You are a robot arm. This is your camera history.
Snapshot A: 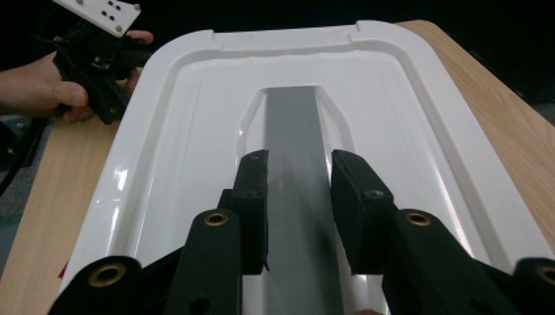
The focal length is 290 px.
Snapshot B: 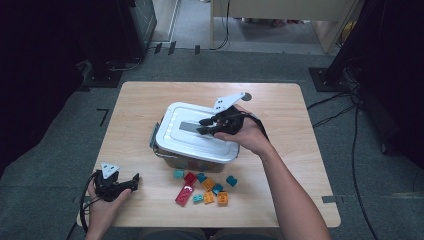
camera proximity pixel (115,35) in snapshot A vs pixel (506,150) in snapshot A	Pixel (115,35) in snapshot A.
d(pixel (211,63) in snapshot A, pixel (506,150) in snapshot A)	0.327 meters.
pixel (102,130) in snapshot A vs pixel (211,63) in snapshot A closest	Pixel (211,63) in snapshot A.
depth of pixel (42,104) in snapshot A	0.310 meters.
